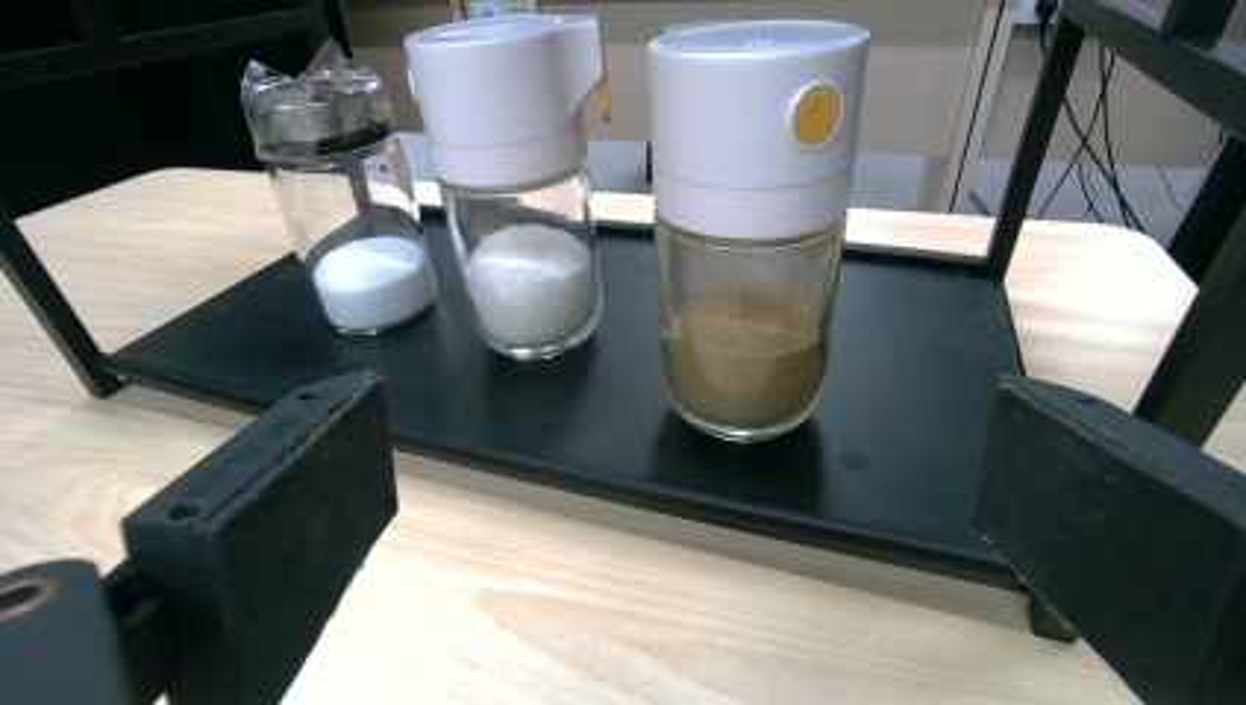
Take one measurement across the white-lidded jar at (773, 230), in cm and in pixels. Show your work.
Physical size: about 5.5 cm
Opposite edges: (656, 230), (841, 230)
Size in the image = 841 - 656 = 185 px
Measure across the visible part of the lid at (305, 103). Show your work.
Physical size: about 5.4 cm
Opposite edges: (247, 120), (380, 83)
Size in the image = sqrt((380 - 247)^2 + (120 - 83)^2) = 138 px
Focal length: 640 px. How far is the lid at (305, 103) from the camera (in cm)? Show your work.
Distance = focal length * physical size / size in the image = 640 * 5.4 / 138 = 25.0 cm
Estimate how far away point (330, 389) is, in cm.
8.6
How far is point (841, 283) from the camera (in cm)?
32.1
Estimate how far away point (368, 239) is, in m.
0.283
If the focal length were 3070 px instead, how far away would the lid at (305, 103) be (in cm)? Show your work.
Distance = focal length * physical size / size in the image = 3070 * 5.4 / 138 = 120.1 cm
